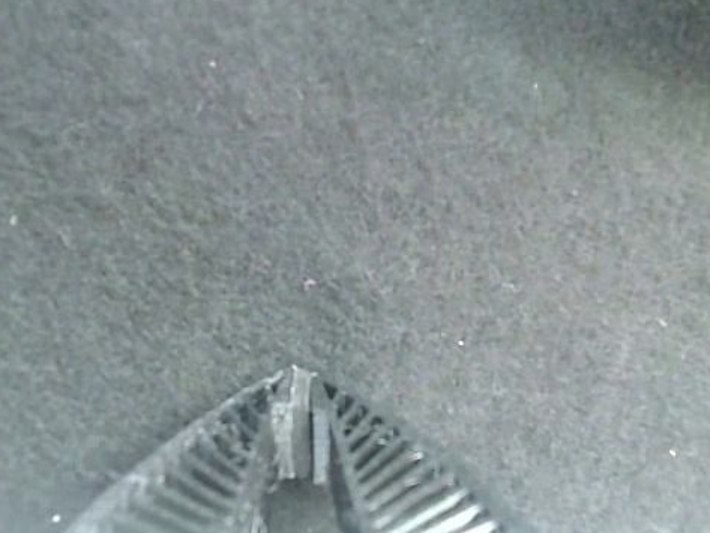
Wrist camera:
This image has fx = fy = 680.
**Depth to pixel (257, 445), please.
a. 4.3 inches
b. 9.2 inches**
a.

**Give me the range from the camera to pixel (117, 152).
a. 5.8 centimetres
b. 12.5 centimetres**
b.

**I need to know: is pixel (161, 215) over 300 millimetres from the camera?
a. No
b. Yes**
a.

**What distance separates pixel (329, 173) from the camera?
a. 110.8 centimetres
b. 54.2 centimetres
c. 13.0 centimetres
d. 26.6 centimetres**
c.

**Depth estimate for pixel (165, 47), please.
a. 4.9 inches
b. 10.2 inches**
a.

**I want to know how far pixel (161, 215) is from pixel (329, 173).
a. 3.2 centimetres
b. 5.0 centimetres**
a.

